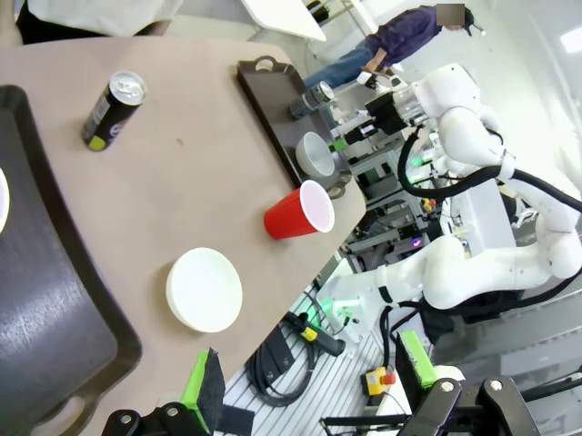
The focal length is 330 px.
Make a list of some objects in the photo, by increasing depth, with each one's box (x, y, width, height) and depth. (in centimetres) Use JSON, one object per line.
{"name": "dark brown tray", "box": [0, 85, 141, 351], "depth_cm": 28.9}
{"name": "black soda can", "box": [82, 71, 65, 81], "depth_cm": 32.7}
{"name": "white bowl", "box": [166, 248, 76, 84], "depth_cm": 41.8}
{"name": "red plastic cup", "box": [264, 180, 71, 60], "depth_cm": 57.4}
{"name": "white bowl", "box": [296, 132, 39, 46], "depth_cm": 76.1}
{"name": "black soda can", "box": [289, 81, 46, 39], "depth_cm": 76.8}
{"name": "dark brown tray", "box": [237, 56, 114, 134], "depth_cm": 80.4}

